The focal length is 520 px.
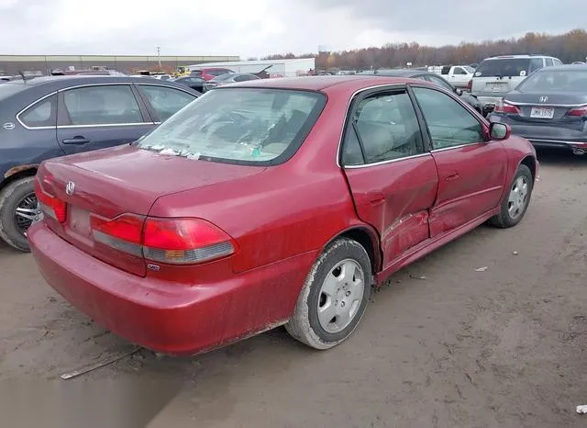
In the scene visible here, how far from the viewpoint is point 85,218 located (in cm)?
273

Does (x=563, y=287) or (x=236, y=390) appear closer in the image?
(x=236, y=390)

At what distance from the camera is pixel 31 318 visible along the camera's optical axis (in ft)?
11.8

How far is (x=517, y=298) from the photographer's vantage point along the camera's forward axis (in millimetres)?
3791

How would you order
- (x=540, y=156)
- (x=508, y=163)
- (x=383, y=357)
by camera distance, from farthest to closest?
(x=540, y=156), (x=508, y=163), (x=383, y=357)

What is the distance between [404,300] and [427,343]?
60cm

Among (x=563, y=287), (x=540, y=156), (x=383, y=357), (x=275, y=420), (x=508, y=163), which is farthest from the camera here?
(x=540, y=156)

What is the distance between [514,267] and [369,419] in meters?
2.38

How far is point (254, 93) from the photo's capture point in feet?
11.8

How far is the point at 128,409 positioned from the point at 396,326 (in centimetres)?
174

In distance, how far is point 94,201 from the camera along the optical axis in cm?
262

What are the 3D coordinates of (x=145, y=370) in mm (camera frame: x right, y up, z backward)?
(-859, -907, -3014)

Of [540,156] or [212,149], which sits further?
[540,156]

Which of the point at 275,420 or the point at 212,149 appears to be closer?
the point at 275,420

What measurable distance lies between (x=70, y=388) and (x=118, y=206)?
114 cm

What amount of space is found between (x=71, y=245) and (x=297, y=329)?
53.5 inches

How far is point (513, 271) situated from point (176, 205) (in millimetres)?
3077

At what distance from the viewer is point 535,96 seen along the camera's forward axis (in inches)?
318

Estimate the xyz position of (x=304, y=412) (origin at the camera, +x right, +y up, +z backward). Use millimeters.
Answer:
(53, -1005, -2631)

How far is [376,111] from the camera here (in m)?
3.53

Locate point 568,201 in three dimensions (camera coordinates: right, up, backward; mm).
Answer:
(3324, 150, -6289)

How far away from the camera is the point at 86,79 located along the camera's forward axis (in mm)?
5270

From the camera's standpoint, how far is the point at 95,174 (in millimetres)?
2748
